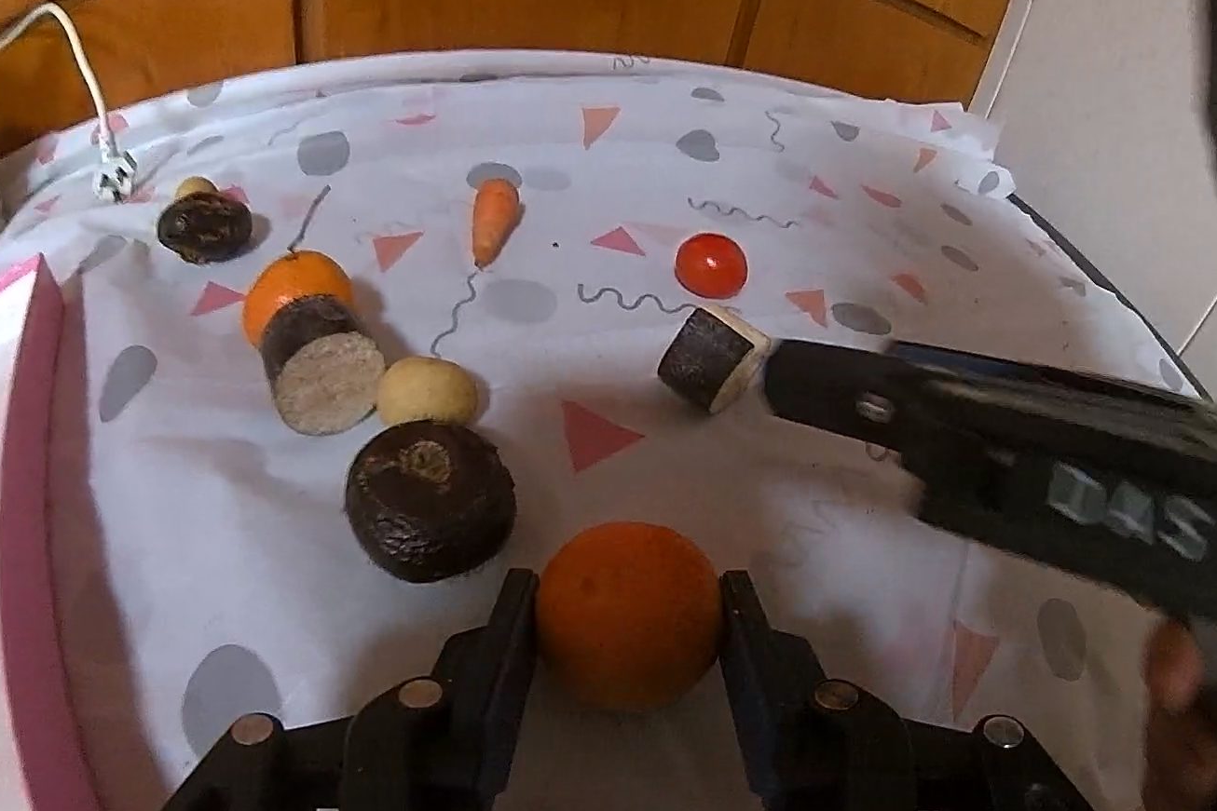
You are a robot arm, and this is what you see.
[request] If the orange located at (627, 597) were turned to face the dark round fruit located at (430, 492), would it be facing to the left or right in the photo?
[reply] Left.
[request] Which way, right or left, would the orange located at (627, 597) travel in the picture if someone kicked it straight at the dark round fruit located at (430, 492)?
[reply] Left.
